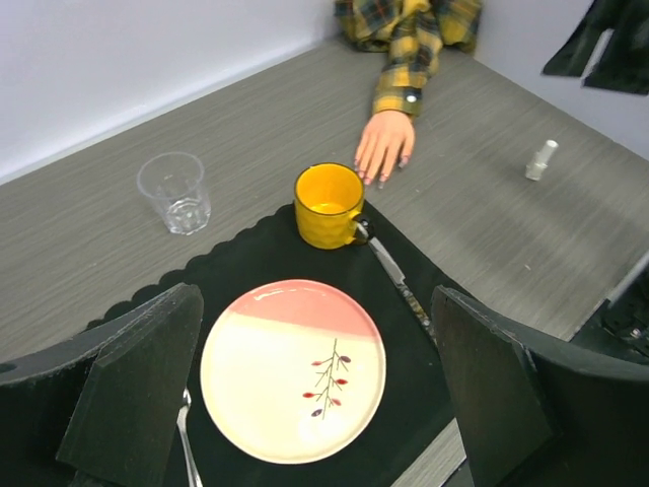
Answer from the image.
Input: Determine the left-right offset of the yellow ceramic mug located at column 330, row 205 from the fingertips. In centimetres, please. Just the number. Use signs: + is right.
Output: 1.3
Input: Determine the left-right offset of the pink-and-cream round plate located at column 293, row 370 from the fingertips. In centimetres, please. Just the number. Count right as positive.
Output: -3.2
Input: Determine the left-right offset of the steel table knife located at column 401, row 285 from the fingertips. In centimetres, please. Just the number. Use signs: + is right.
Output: 10.3
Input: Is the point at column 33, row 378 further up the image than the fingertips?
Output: no
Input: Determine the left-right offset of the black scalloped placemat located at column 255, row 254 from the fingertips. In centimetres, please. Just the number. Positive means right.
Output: -9.0
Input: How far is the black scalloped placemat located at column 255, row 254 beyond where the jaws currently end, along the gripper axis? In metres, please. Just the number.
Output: 0.256
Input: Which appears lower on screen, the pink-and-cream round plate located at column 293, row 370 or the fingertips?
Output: the pink-and-cream round plate located at column 293, row 370
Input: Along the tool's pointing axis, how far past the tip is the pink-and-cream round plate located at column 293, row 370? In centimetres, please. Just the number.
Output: 9.8
